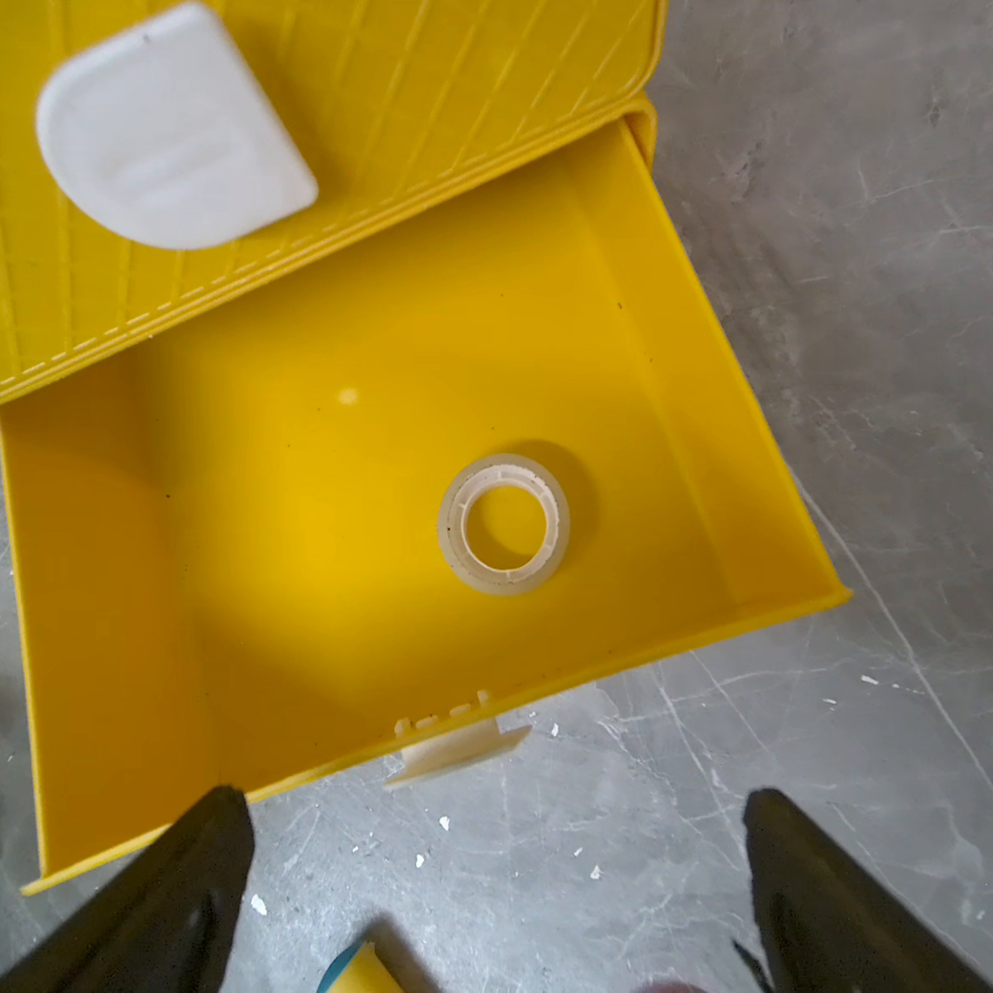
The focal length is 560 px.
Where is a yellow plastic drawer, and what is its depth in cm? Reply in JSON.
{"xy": [249, 611], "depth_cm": 19.0}
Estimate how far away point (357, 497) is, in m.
0.193
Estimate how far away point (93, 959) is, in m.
0.061
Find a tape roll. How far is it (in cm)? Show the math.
Location: (503, 470)
Edge pixels: (440, 508), (568, 540)
Span in the image = √((568 - 440)² + (540 - 508)²) = 132 px
Real span ≈ 4.1 cm
Depth = focal length × real span / span in the image = 560 × 4.1 / 132 = 17.4 cm
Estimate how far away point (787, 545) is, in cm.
12.4
